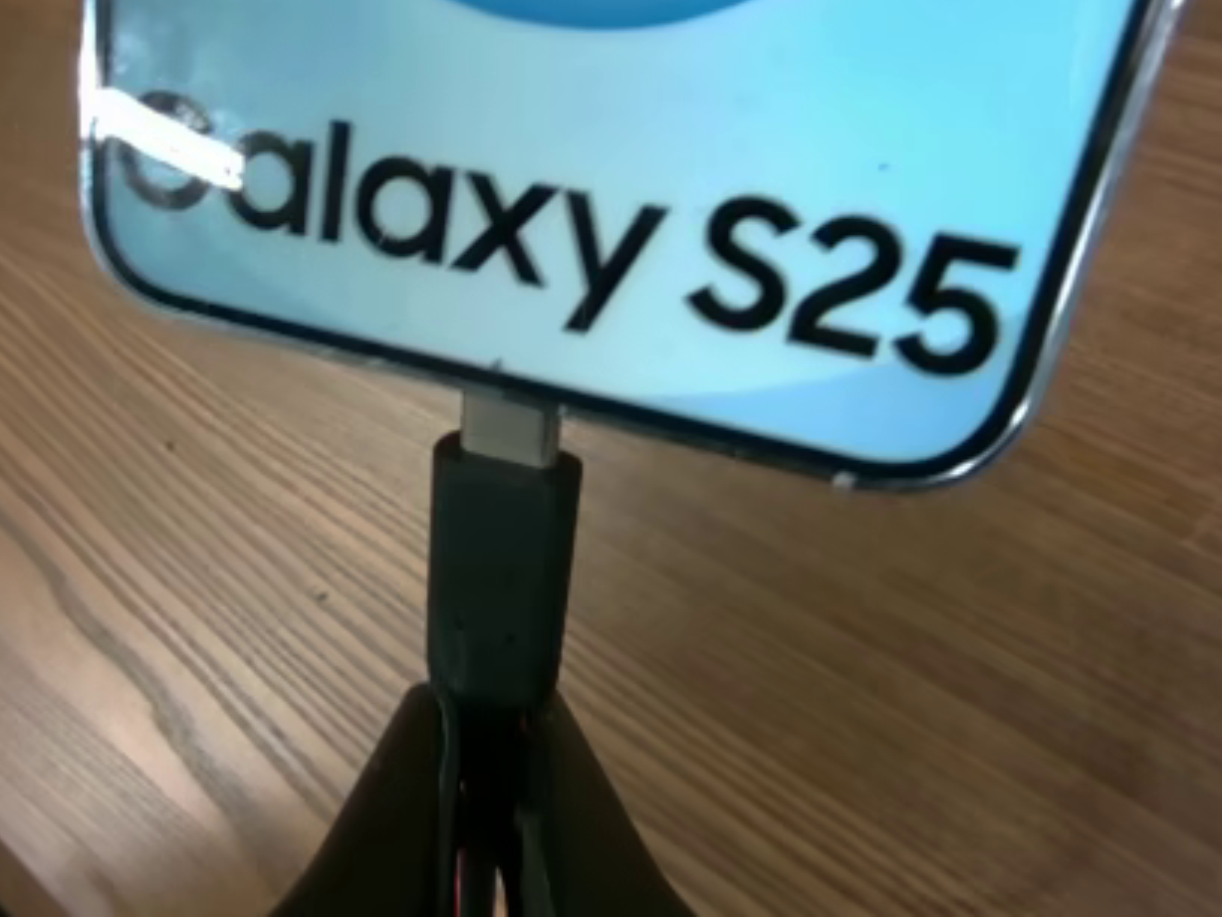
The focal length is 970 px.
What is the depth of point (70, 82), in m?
0.513
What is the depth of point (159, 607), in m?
0.410
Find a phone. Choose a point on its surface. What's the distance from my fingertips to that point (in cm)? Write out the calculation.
Where the fingertips would meet: pixel (485, 732), depth ≈ 9.5 cm
Phone: pixel (619, 129), depth ≈ 5.9 cm
Ahead = object depth - fingertip depth = 5.9 - 9.5 = -3.6 cm
Right of the fingertips ≈ 0.8 cm
Down from the fingertips ≈ -5.0 cm
Straight-line distance = √(ahead² + right² + down²) = √((-3.6)² + 0.8² + (-5.0)²) = 6.2 cm
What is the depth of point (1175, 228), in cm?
31.1
